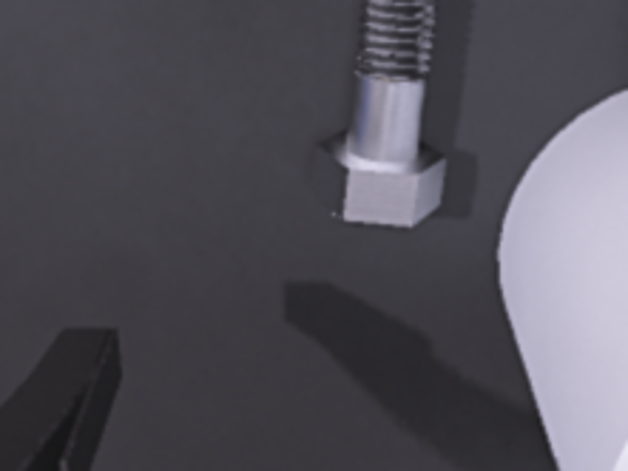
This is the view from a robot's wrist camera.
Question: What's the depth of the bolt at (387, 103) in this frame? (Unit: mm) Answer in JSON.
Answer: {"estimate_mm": 202}

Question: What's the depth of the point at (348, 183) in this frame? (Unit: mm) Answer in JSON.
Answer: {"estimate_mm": 205}

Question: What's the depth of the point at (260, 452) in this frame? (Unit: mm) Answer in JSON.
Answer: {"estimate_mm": 266}

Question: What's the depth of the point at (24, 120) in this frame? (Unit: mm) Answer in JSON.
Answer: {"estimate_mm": 227}

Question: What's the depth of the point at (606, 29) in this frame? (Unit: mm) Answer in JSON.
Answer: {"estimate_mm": 215}

